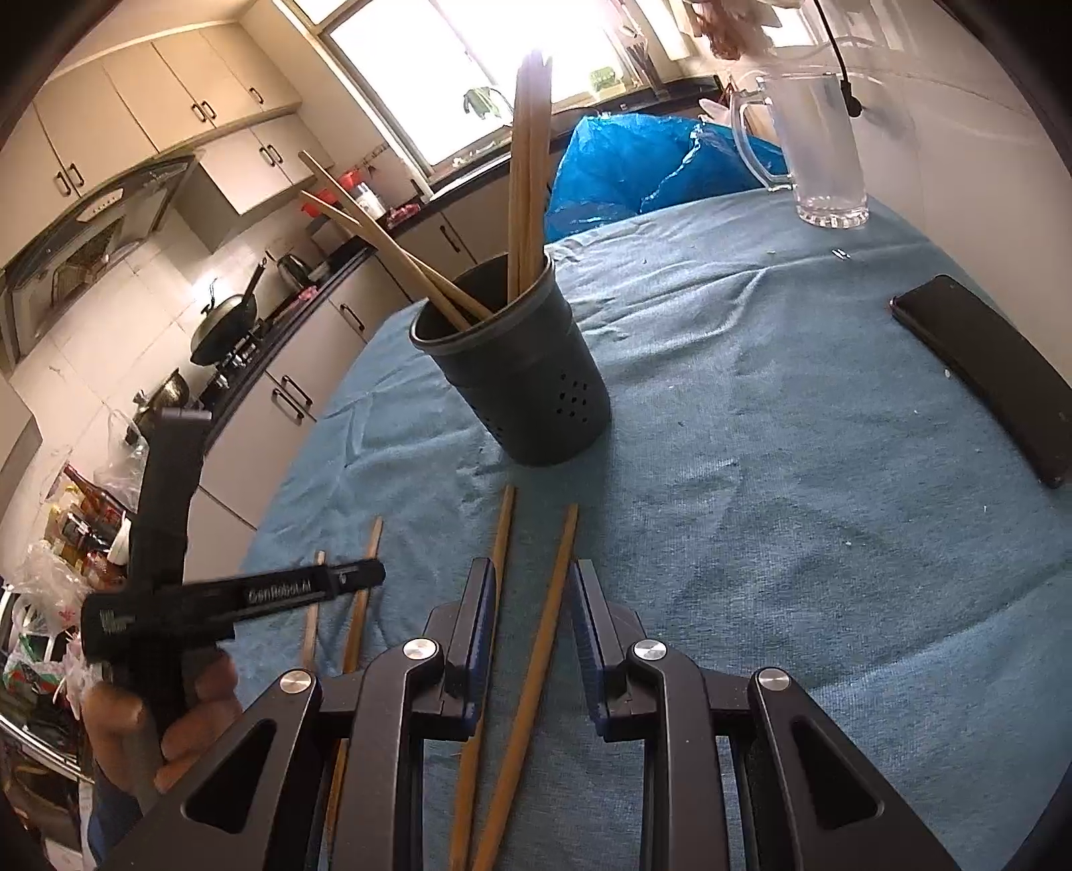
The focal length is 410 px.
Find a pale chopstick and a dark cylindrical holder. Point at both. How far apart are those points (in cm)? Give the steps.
Pale chopstick: at (549, 621), depth: about 17.4 cm
Dark cylindrical holder: at (522, 367), depth: about 18.7 cm
Difference in the image plane: about 11.5 cm
Depth difference = 18.7 - 17.4 = 1.3 cm
Distance = sqrt(difference in the image plane^2 + depth difference^2) = sqrt(11.5^2 + 1.3^2) = 11.6 cm
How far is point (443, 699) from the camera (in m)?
0.07
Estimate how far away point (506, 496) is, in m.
0.24
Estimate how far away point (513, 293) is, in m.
0.21
